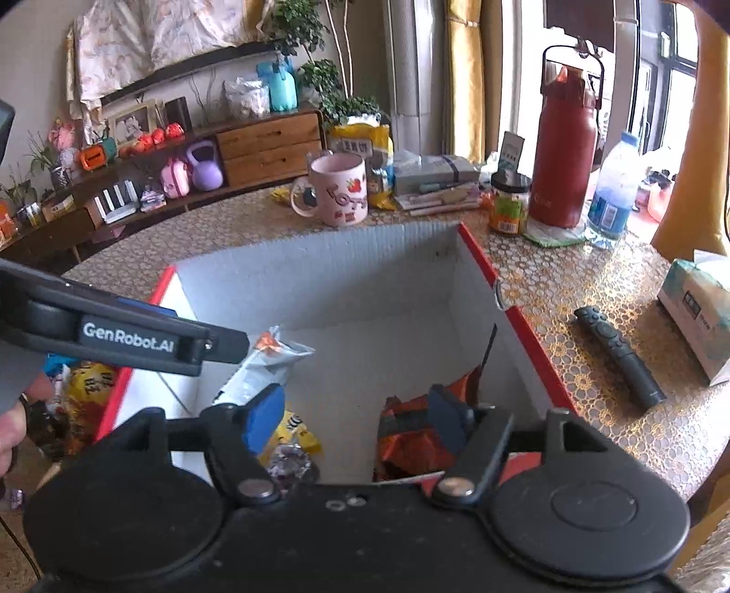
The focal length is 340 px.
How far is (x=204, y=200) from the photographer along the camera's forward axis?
1720mm

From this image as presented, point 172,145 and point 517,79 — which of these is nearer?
point 517,79

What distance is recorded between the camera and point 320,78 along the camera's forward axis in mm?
1450

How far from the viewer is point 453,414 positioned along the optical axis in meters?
0.094

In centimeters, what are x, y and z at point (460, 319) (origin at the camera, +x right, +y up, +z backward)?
(9.8, -0.8, -32.1)

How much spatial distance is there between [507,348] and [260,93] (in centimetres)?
169.6

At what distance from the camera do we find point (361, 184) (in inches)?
19.12

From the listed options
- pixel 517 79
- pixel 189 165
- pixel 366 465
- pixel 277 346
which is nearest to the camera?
pixel 366 465

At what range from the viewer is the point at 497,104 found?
1311 millimetres

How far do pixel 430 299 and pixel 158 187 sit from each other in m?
1.805

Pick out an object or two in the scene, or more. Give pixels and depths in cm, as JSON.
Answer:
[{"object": "red flask", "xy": [566, 151], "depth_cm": 40.7}, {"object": "black remote", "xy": [618, 356], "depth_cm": 27.2}, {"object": "orange-red packet", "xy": [413, 438], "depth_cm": 21.2}]

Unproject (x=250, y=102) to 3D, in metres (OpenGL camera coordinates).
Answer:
(-0.533, 1.020, -1.380)

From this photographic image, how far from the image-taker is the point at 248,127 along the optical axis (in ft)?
4.657

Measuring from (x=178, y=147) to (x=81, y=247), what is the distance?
96.1cm

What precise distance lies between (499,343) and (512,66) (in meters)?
1.610

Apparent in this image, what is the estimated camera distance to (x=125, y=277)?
1.594 ft

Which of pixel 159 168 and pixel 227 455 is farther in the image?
pixel 159 168

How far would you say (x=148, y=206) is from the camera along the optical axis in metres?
1.532
